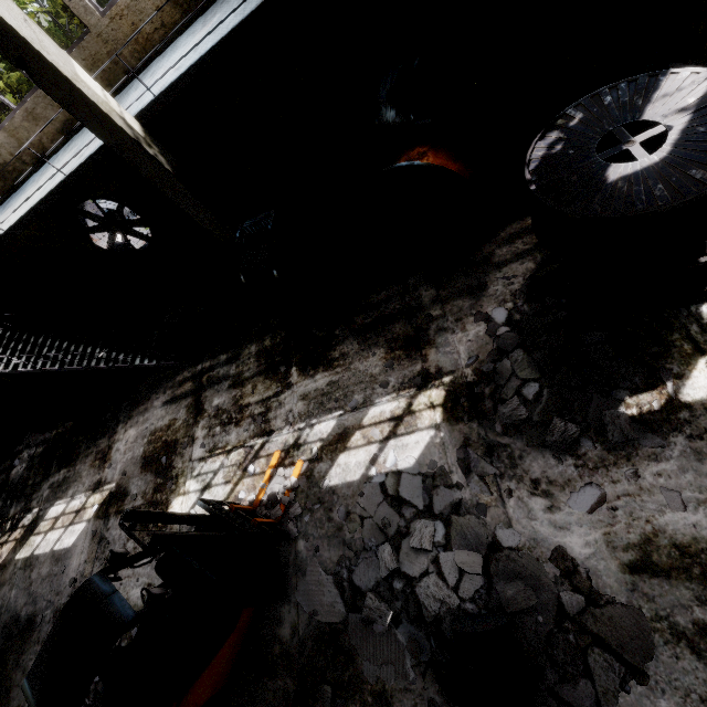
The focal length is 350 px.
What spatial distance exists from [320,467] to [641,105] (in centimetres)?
647

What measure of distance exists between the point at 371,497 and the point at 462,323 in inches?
125

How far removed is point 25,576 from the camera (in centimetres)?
893

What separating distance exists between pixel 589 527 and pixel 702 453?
144cm

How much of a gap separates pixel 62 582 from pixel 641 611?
432 inches

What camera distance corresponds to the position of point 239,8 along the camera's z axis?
560 cm

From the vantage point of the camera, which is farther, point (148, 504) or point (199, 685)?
point (148, 504)

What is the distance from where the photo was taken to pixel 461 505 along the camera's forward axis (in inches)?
189

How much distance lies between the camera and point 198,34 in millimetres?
6305

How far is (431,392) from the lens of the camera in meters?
5.70

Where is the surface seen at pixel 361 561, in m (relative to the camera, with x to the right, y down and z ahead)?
(0.12, 3.02, 5.12)

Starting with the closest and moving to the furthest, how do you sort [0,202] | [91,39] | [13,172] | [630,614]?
[630,614] < [91,39] < [13,172] < [0,202]

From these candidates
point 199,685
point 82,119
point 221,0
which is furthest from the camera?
point 221,0

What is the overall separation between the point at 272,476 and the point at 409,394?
2.97 meters

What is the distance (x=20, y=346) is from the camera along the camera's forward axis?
356 inches

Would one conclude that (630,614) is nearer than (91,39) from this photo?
Yes

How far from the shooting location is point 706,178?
3328mm

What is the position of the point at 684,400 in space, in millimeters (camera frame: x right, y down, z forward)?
(3864, 548, 4129)

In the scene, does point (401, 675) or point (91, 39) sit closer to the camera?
point (401, 675)

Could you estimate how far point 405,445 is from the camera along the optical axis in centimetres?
553

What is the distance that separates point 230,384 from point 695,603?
26.2 ft

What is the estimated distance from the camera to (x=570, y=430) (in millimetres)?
4387

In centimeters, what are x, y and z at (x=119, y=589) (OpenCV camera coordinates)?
(-475, 480, 719)
